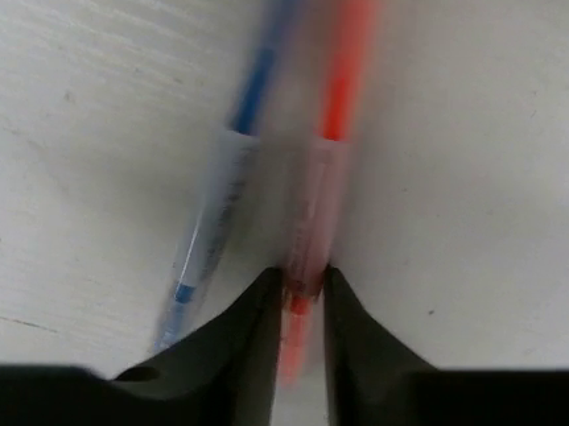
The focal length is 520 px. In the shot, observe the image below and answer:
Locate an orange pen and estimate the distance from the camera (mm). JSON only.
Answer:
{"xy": [330, 136], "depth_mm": 123}

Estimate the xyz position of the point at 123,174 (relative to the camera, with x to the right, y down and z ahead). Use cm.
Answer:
(-4.0, -0.9, 13.1)

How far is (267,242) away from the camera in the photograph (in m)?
0.14

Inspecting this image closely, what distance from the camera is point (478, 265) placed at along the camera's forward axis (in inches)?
5.77

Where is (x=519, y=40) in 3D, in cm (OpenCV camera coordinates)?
(5.1, -3.7, 10.8)

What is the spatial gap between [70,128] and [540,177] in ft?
0.38

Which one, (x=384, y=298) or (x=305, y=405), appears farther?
(x=305, y=405)

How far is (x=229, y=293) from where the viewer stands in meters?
0.15

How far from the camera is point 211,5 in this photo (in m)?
0.11

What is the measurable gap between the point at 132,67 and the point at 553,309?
0.14m

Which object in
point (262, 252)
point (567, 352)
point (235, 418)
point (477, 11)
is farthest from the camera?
point (567, 352)

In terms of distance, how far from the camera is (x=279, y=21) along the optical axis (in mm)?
108

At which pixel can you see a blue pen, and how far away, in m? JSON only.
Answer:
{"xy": [218, 215], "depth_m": 0.138}

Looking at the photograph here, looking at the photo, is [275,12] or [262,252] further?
[262,252]

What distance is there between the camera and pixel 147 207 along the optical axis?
13.7 centimetres

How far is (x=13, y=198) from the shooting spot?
0.445 ft

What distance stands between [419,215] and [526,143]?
3.2 cm

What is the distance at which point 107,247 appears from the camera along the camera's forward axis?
0.475 feet

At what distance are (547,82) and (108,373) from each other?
159 millimetres
